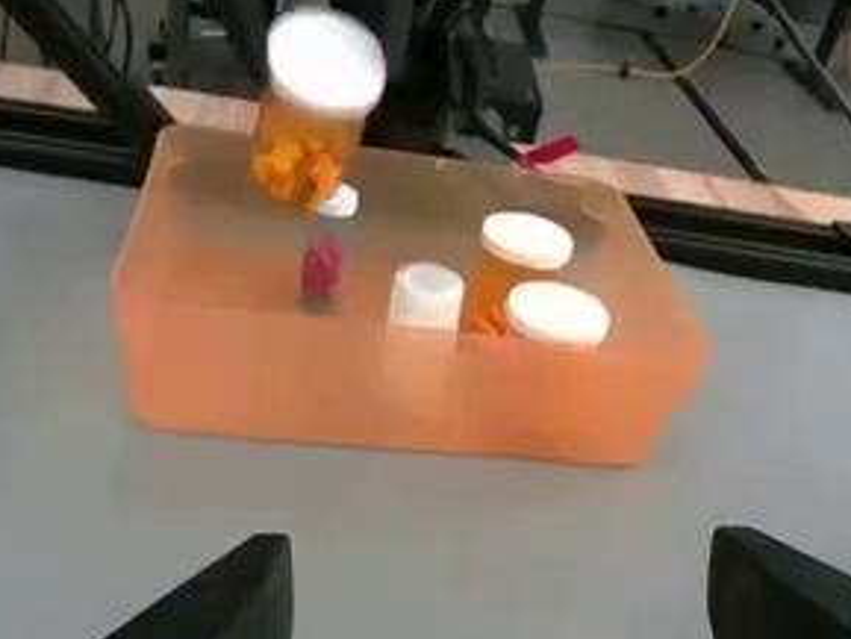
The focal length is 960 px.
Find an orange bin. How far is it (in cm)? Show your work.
Position in the image: (248, 369)
Edges: (116, 271), (706, 342)
Size in pixels = √((706 − 116)² + (342 − 271)²) = 594 px
Physical size ≈ 24.4 cm
Distance = focal length × physical size ÷ size in pixels = 960 × 24.4 ÷ 594 = 39.4 cm
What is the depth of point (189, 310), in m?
0.366
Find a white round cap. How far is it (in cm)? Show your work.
Position in the image: (328, 69)
Edges: (269, 63), (384, 63)
Size in pixels = 384 − 269 = 115 px
Physical size ≈ 4.0 cm
Distance = focal length × physical size ÷ size in pixels = 960 × 4.0 ÷ 115 = 33.4 cm
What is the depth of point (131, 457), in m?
0.386
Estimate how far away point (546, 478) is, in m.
0.422
